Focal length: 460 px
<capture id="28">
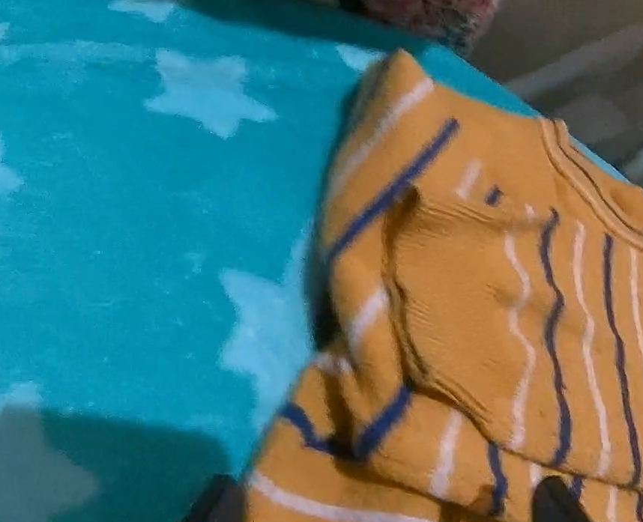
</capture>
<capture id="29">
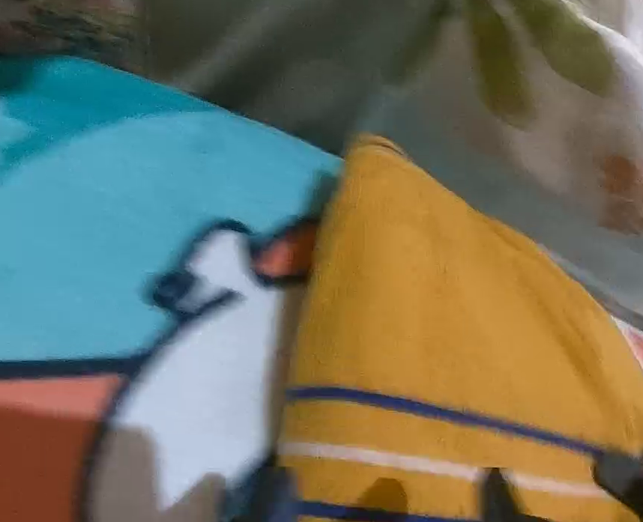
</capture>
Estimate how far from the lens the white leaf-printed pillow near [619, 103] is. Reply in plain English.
Approximately 20.8 cm.
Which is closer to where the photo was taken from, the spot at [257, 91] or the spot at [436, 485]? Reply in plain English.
The spot at [436, 485] sits closer.
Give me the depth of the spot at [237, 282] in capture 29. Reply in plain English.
About 21.5 cm from the camera.
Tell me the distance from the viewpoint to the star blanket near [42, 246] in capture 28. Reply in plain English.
14.1 cm.
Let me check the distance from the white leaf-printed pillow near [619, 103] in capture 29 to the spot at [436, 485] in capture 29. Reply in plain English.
Somewhere around 22.2 cm.
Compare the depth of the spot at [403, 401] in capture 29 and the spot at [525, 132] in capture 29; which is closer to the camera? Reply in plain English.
the spot at [403, 401] in capture 29
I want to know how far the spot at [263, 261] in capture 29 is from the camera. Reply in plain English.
The camera is 22.7 cm from the spot at [263, 261] in capture 29.
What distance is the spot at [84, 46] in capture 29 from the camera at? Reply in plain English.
Approximately 22.7 cm.
